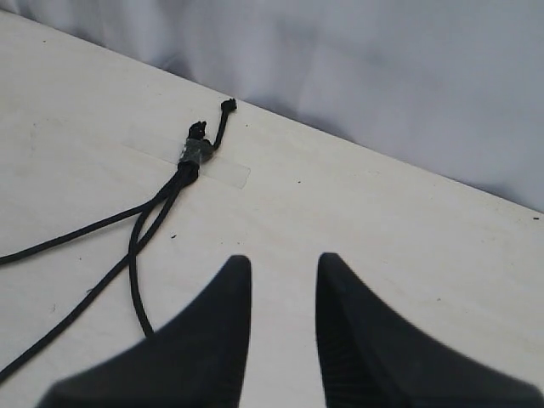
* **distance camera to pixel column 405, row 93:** 451mm
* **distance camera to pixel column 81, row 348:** 327mm
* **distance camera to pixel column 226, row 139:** 487mm
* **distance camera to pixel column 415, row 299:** 402mm
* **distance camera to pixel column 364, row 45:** 428mm
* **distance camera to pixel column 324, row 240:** 425mm
